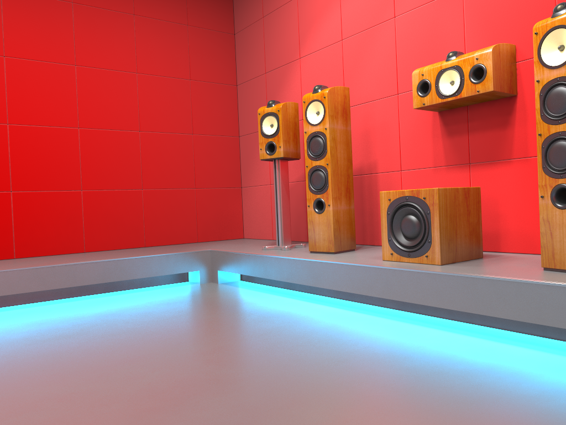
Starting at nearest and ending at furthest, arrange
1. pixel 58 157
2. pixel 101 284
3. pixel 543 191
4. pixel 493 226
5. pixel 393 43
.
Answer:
pixel 543 191 < pixel 493 226 < pixel 393 43 < pixel 101 284 < pixel 58 157

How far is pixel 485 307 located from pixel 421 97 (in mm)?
1343

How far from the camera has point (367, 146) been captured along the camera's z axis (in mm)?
3440

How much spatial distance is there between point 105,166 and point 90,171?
122 millimetres

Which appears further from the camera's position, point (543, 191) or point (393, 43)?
point (393, 43)

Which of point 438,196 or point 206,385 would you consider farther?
point 438,196

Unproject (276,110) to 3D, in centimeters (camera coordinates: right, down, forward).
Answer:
(-5, -70, 340)

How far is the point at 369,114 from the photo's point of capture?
3410 mm

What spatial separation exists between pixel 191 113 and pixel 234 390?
11.2ft

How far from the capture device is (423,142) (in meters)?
3.05

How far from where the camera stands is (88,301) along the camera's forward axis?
3.13m

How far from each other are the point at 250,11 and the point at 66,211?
7.97 feet

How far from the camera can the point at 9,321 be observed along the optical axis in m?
2.65

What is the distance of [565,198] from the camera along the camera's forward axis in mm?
1955

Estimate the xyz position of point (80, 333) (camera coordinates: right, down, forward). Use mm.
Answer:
(-948, 570, 2301)

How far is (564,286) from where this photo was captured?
1660 millimetres

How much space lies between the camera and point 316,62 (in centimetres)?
384

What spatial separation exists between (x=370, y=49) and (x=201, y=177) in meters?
1.97

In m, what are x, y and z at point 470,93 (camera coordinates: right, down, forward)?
(0.97, -0.61, 2.53)

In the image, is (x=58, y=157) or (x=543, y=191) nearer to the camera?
(x=543, y=191)

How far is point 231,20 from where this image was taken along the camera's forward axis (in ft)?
15.7

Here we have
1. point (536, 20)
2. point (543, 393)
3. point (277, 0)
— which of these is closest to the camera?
point (543, 393)

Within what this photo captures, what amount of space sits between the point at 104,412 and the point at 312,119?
215 cm
